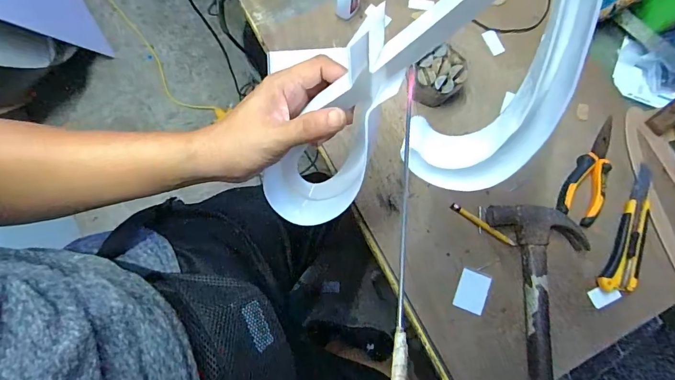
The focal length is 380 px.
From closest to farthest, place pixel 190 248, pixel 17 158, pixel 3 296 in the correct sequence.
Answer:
pixel 3 296 < pixel 17 158 < pixel 190 248

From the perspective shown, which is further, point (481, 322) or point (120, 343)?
point (481, 322)

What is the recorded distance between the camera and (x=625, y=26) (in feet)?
1.88

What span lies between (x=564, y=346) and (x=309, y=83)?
45.3cm

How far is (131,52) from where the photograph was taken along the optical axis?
1.32 meters

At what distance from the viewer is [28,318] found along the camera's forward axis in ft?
0.86

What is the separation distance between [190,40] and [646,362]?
151.1 cm

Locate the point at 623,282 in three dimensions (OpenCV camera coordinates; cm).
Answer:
(36.5, 11.8, 48.6)

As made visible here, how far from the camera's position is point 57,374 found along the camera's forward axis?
0.24 metres

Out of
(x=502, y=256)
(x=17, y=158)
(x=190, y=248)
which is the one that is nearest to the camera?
(x=17, y=158)

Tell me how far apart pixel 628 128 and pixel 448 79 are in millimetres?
269

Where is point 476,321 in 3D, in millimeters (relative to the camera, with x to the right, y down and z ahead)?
(178, 168, 487)

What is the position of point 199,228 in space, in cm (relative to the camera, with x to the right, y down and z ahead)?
(-17.4, 4.8, 48.2)

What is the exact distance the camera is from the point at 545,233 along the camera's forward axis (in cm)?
48.8

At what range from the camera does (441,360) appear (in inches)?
19.18

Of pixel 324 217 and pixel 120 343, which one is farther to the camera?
pixel 324 217

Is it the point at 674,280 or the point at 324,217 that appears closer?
the point at 324,217

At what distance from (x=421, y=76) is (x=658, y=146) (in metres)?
0.35

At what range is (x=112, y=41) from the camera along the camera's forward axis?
4.396 ft

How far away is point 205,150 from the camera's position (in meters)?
0.31

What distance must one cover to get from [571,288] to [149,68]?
1.41 m

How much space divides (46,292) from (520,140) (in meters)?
0.36

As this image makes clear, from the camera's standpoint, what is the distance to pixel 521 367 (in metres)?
0.48
